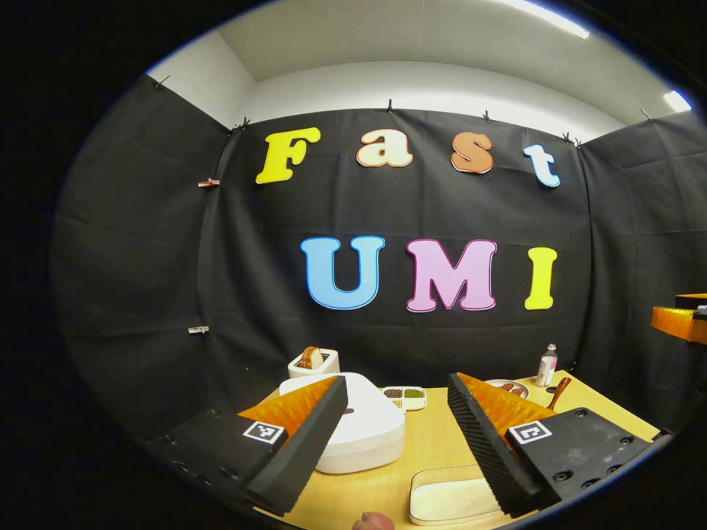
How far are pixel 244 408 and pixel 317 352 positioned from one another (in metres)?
0.651

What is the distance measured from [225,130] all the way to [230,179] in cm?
40.6

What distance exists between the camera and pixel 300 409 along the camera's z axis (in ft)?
0.296

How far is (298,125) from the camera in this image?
996mm

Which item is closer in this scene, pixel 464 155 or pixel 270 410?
pixel 270 410

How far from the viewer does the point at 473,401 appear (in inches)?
3.30

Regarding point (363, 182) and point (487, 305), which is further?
point (363, 182)

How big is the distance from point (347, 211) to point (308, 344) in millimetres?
625

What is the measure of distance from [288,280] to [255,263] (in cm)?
18.2

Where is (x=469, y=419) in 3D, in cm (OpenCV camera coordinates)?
(4.9, 8.2, 7.6)

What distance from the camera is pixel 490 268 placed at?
79.4 centimetres

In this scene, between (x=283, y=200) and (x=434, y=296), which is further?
(x=283, y=200)

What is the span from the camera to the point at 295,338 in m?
0.913

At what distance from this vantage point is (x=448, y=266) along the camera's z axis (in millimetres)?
827

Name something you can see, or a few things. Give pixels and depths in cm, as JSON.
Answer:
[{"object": "toaster", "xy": [314, 362], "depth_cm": 70.7}, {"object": "rice cooker", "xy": [364, 430], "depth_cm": 33.1}]

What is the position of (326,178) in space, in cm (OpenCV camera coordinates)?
(-12.6, -41.6, 94.1)

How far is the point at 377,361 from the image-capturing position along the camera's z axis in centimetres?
84.9

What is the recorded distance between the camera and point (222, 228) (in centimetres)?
98.4
